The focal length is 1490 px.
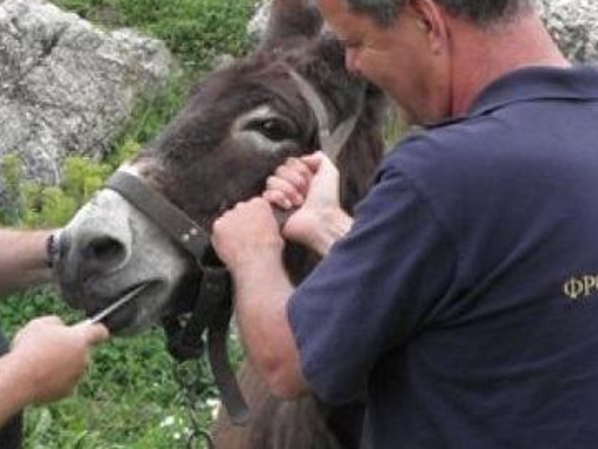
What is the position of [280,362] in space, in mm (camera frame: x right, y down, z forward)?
(-31, 226, 2474)

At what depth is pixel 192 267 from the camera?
10.1ft

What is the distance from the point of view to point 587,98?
2.41 meters

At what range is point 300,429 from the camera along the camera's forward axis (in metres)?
3.34

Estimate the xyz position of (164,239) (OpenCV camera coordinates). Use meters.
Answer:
(-0.27, 0.03, 3.04)

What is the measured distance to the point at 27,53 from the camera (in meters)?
8.41

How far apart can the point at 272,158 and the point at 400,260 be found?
94 cm

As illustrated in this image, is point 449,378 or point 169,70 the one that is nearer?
point 449,378

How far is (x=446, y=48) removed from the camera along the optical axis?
2.42 metres

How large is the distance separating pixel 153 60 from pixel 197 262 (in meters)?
6.19

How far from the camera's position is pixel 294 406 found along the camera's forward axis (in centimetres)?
340

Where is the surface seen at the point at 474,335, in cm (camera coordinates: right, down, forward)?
(27, 17, 231)

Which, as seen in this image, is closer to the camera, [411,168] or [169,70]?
[411,168]

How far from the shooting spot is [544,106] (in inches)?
92.4

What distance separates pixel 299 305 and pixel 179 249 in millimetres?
689

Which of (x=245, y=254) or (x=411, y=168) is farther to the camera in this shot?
(x=245, y=254)

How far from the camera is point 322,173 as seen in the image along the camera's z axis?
2.85 metres

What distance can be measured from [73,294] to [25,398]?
0.44 meters

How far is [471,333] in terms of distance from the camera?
2.31m

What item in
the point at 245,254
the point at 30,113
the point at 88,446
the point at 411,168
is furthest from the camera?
the point at 30,113

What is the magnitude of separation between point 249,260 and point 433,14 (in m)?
0.58

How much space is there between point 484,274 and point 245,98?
1063 mm

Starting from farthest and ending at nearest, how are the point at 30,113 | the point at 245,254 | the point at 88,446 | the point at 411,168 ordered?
the point at 30,113
the point at 88,446
the point at 245,254
the point at 411,168
